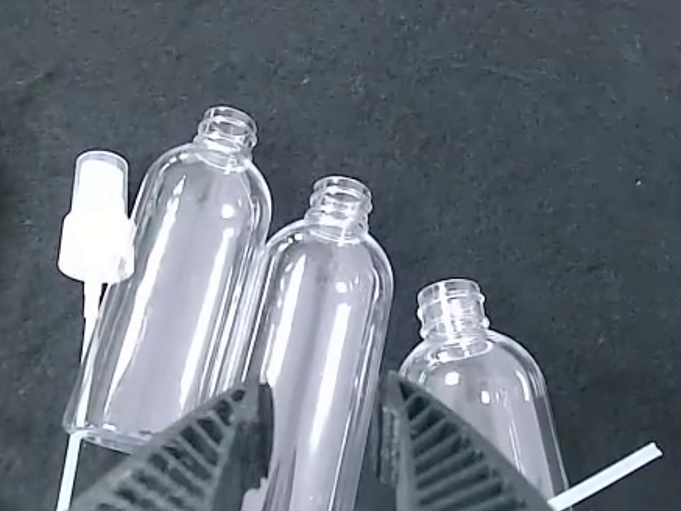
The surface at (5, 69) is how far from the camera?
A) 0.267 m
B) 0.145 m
A)

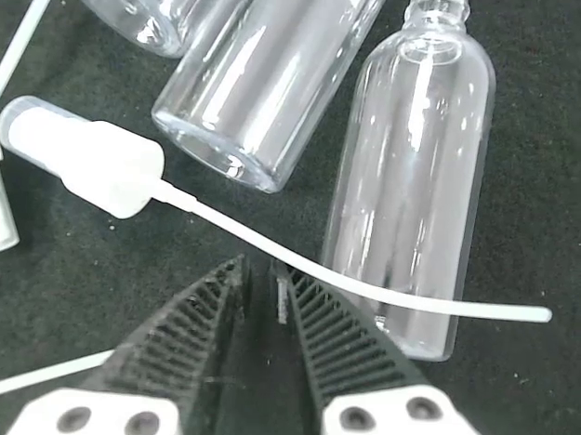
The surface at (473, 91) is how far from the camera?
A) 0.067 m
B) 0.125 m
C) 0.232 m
B)

